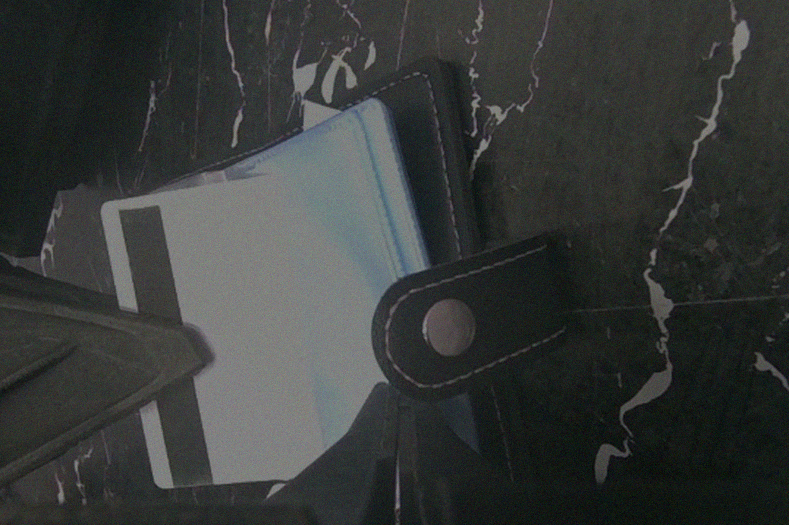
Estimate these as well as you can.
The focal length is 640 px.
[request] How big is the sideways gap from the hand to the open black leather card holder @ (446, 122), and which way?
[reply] Right 0.4 inches
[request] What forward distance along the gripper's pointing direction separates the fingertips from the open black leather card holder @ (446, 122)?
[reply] Approximately 1.5 inches
